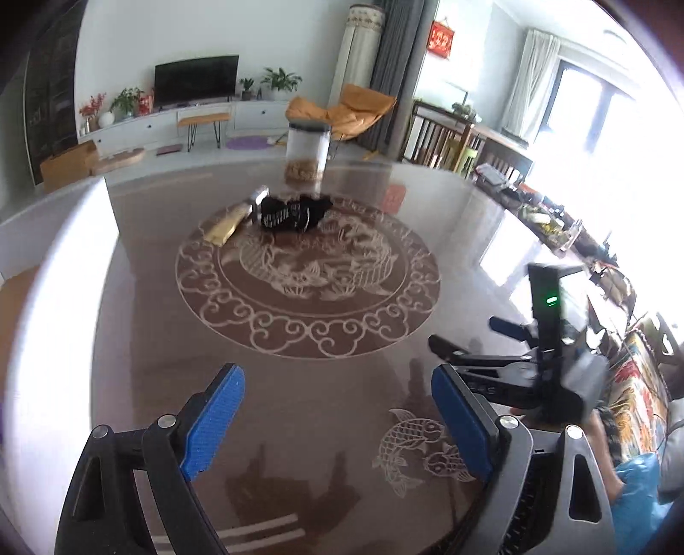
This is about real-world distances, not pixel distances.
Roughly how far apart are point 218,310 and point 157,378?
0.098 m

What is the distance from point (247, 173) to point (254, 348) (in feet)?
1.397

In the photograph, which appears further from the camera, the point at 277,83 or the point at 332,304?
the point at 277,83

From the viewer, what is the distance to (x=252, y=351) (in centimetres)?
23.8

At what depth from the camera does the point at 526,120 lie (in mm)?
2029

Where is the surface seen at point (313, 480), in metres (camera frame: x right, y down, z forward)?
(-0.017, 0.145, 0.169)

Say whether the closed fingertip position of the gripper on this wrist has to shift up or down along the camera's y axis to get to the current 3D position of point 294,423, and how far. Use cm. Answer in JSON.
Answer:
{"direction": "down", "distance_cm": 7.2}

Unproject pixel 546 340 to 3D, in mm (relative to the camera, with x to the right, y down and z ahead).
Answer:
(153, 32, 143)

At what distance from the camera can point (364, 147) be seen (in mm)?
2624

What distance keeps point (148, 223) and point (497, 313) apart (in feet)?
1.870

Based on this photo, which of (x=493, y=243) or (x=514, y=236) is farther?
(x=514, y=236)

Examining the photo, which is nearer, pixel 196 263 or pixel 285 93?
pixel 196 263

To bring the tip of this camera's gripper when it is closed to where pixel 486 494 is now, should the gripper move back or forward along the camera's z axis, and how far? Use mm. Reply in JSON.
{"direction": "back", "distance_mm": 90}

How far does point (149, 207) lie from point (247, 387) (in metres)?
0.388

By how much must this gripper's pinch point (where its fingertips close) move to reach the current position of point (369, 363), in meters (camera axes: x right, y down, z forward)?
(0.034, 0.032, 0.122)

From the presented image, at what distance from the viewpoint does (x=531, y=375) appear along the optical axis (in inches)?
6.27

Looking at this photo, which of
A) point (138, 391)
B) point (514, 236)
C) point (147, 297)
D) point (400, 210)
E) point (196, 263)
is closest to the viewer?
point (138, 391)

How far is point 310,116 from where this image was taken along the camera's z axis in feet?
6.027

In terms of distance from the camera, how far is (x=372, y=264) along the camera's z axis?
0.358 meters

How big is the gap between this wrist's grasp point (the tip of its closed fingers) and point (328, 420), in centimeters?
10.4

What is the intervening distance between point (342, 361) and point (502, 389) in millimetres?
149

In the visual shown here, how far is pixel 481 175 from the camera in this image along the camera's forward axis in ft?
3.090

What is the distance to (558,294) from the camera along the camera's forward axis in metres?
0.134

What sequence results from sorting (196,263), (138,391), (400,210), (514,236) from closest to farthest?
(138,391) → (196,263) → (400,210) → (514,236)

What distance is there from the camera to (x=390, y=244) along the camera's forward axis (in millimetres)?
400

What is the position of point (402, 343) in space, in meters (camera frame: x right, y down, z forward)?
(0.073, 0.051, 0.276)

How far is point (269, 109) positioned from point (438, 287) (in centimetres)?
278.0
